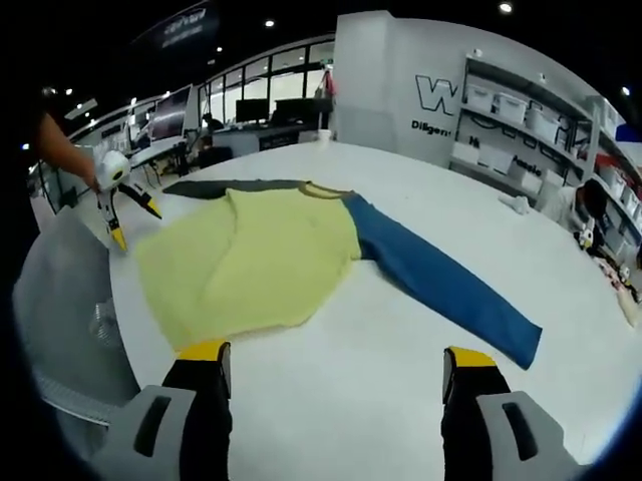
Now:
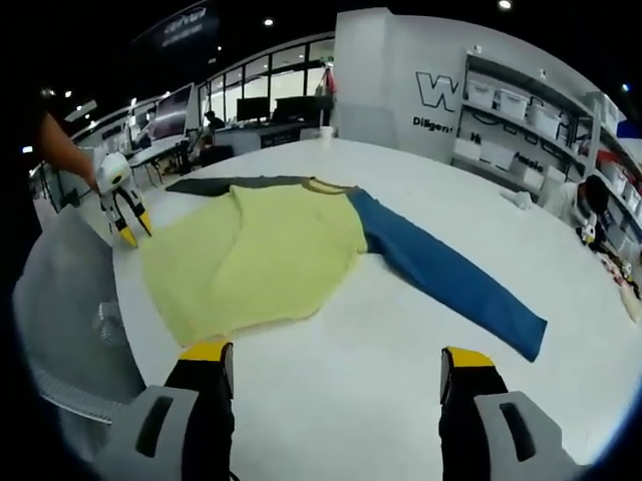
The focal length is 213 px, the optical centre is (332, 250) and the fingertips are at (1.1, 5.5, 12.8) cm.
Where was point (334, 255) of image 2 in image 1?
[329, 259]
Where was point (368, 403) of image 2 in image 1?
[362, 408]
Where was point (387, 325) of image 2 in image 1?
[380, 332]
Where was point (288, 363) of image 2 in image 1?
[282, 368]
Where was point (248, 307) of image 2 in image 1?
[242, 312]
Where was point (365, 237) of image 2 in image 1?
[359, 244]
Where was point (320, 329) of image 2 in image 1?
[314, 335]
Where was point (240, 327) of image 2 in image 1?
[234, 332]
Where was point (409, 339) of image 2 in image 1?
[402, 346]
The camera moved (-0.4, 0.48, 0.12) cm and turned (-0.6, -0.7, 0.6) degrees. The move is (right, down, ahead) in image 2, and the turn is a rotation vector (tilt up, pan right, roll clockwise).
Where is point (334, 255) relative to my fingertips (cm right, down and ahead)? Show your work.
Same point in image 1: (329, 259)
Lens distortion: small
Corrected for the turn = (329, 259) rotated by (0.6, 0.7, -0.6) degrees = (332, 257)
Shift in x = 332 − 334 = -2 px, too small to triangulate
Depth ≈ 28.0 cm
Right of the camera = (x − centre x) × depth ÷ focal length = (334 − 332) × 28.0 ÷ 213 = 0.3 cm
Down from the camera = (y − centre y) × depth ÷ focal length = (255 − 250) × 28.0 ÷ 213 = 0.7 cm
From the fingertips = (right, down, depth) − fingertips = (0.3, 0.7, 28.0) − (1.1, 5.5, 12.8) = (-0.8, -4.8, 15.2) cm
Between the fingers? no
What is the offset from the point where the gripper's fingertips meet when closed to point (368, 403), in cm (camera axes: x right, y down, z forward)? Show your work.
Same point in image 1: (362, 408)
Lens distortion: too large to triangulate
Depth ≈ 13.7 cm
Right of the camera ≈ 3.0 cm
Down from the camera ≈ 12.4 cm
From the fingertips = (right, down, depth) − fingertips = (3.0, 12.4, 13.7) − (1.1, 5.5, 12.8) = (1.9, 6.9, 0.9) cm
Between the fingers? no
